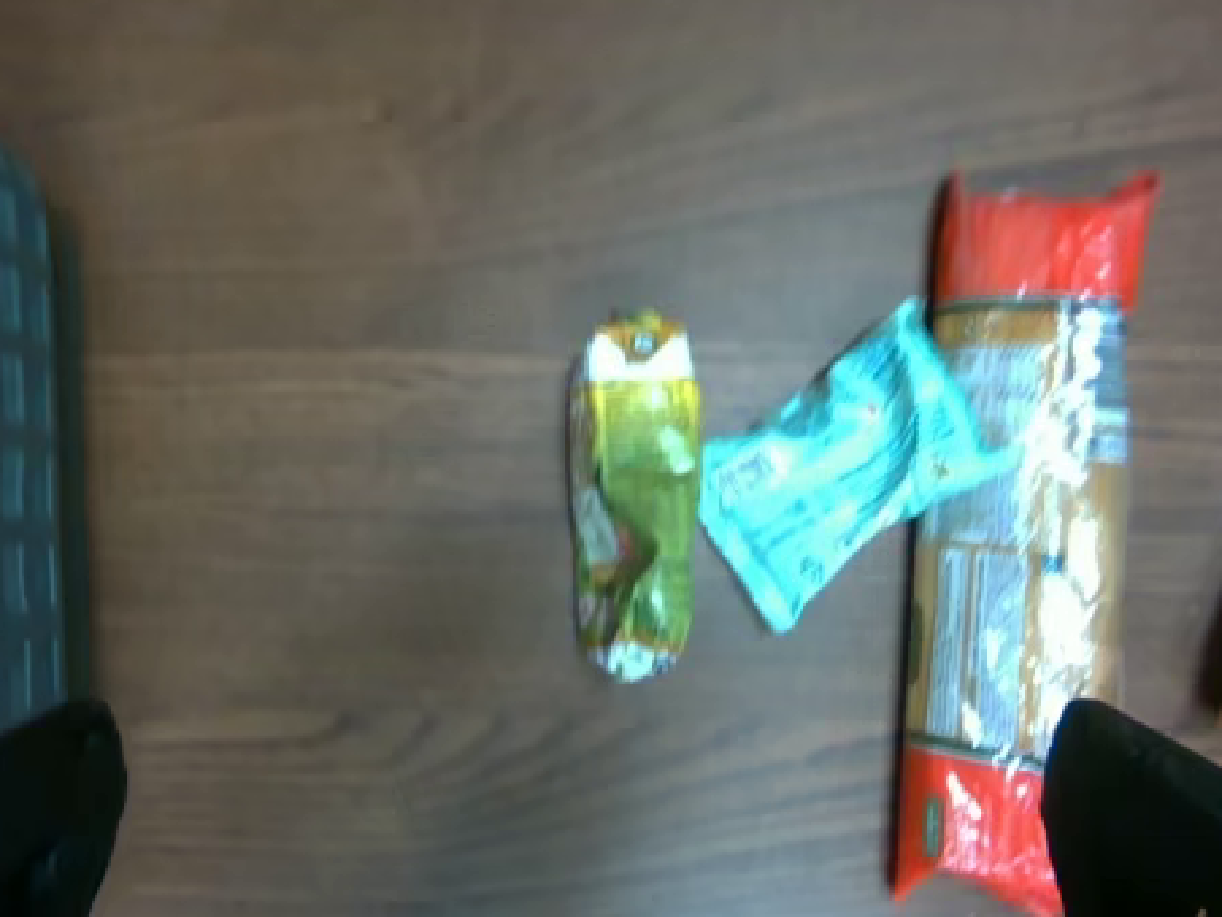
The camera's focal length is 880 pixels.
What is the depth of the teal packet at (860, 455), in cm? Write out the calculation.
True size ≈ 11.6 cm
Endpoints: (722, 554), (958, 387)
Apparent size = √((958 − 722)² + (554 − 387)²) = 289 px
Distance from the camera = focal length × true size ÷ apparent size = 880 × 11.6 ÷ 289 = 35.3 cm
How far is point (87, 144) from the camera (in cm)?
42.1
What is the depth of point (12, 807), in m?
0.078
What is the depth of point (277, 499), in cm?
39.9
